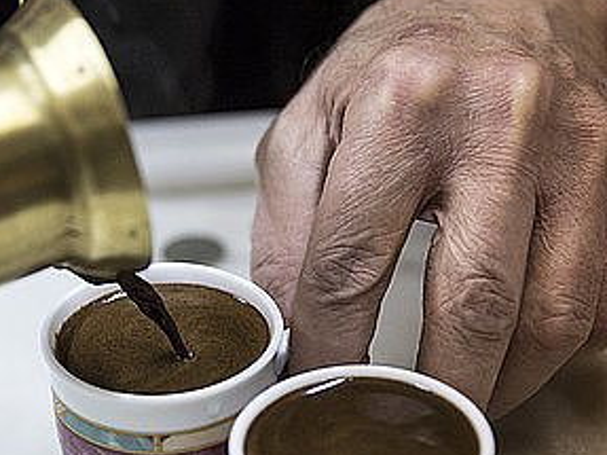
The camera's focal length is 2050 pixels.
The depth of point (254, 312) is 557 millimeters.
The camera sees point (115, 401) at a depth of 513 millimeters.
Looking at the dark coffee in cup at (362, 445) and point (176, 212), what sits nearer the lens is the dark coffee in cup at (362, 445).
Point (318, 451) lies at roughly 498 millimeters from the camera.
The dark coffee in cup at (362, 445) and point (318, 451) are 11 millimeters apart.
